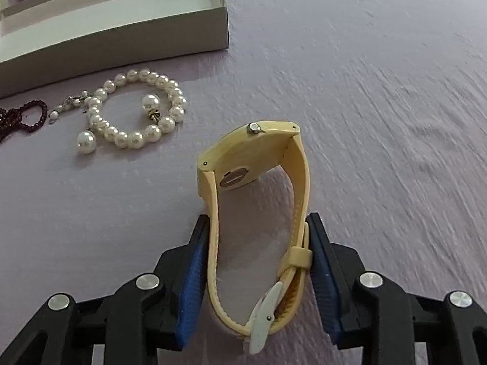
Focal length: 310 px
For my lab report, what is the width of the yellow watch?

Close to 3.5 cm.

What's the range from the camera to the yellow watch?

About 12.1 cm from the camera.

